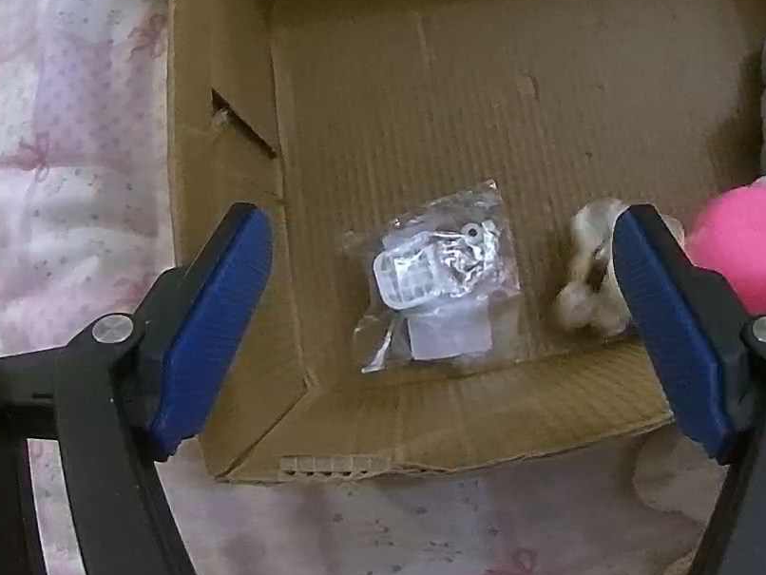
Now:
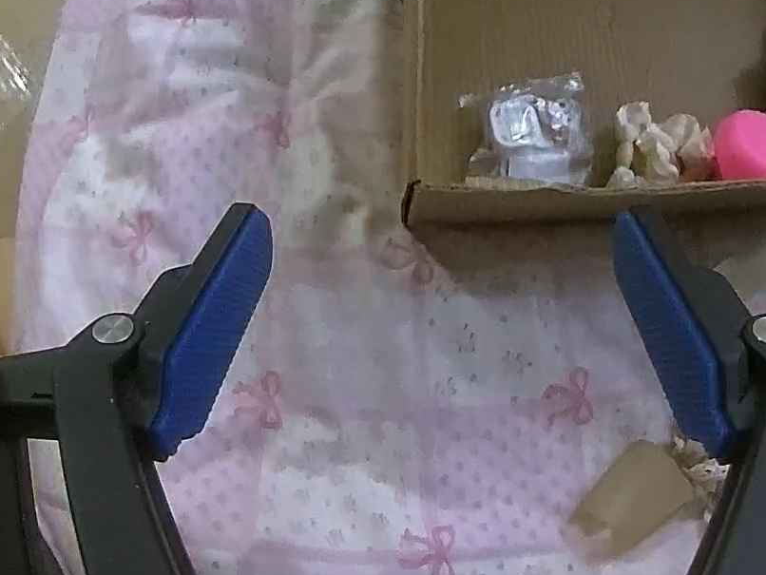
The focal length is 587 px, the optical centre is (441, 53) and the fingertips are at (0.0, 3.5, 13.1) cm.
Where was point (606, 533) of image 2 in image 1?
out of view
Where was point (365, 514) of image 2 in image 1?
out of view
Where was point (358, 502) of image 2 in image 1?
out of view
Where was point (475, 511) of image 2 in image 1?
out of view
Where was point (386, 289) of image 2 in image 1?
[279, 487]
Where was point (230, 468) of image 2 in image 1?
out of view
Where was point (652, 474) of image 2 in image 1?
out of view
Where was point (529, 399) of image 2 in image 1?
out of view
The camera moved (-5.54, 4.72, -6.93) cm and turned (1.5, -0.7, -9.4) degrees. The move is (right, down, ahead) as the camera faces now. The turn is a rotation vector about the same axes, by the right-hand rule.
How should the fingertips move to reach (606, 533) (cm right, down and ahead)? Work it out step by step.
Same point in image 1: out of view, so can't triangulate
Estimated depth ≈ 16.1 cm
Right of the camera ≈ 6.3 cm
Down from the camera ≈ 18.3 cm
From the fingertips = (right, down, depth) - fingertips = (6.3, 18.3, 16.1) - (0.0, 3.5, 13.1) = (6.3, 14.8, 3.0) cm
Between the fingers? no
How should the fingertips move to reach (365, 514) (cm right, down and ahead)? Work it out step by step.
Same point in image 1: out of view, so can't triangulate
Estimated depth ≈ 16.7 cm
Right of the camera ≈ -2.8 cm
Down from the camera ≈ 17.1 cm
From the fingertips = (right, down, depth) - fingertips = (-2.8, 17.1, 16.7) - (0.0, 3.5, 13.1) = (-2.8, 13.6, 3.6) cm
Between the fingers? no
